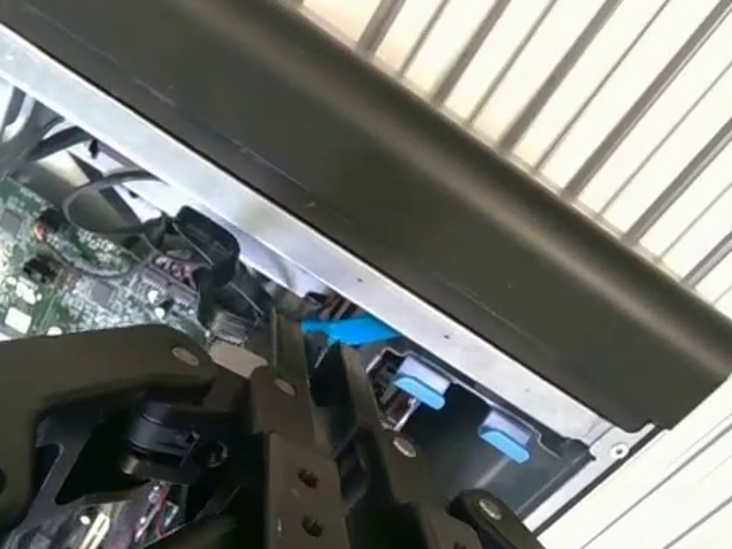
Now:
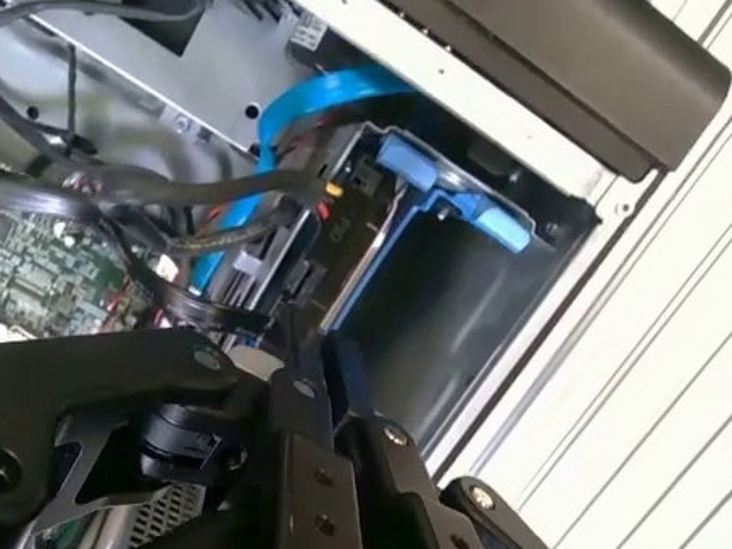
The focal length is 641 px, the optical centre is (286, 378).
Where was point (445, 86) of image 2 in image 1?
[448, 348]
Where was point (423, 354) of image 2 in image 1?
[451, 482]
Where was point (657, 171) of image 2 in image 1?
[652, 426]
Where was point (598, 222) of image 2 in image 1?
[592, 458]
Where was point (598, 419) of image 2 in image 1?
[660, 495]
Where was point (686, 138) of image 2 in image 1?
[683, 404]
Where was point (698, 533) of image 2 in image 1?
out of view
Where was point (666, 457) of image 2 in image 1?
[731, 537]
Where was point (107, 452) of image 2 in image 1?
on the gripper
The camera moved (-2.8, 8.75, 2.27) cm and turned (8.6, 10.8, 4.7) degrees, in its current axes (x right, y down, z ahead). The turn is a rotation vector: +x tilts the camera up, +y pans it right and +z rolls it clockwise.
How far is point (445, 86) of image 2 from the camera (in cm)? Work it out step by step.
Match in image 1: (448, 348)
Lens distortion: small
Without the rotation = (448, 348) rotated by (-8.6, -10.8, -4.7) degrees = (325, 436)
Shift in y = 436 − 86 = 350 px
Pixels from centre = 436 − 378 = 58 px
Depth = (focal length × move down − pixels from centre × move ahead) ÷ shift = (641 × 8.75 − 58 × 2.27) ÷ 350 = (5608.75 − 131.66) ÷ 350 = 5477.09 ÷ 350 = 15.6 cm
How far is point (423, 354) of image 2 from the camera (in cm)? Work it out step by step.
Match in image 1: (451, 482)
Lens distortion: small
Without the rotation = (451, 482) rotated by (-8.6, -10.8, -4.7) degrees = (342, 570)
Shift in y = 570 − 354 = 216 px
Pixels from centre = 570 − 378 = 192 px
Depth = (focal length × move down − pixels from centre × move ahead) ÷ shift = (641 × 8.75 − 192 × 2.27) ÷ 216 = (5608.75 − 435.84) ÷ 216 = 5172.91 ÷ 216 = 23.9 cm
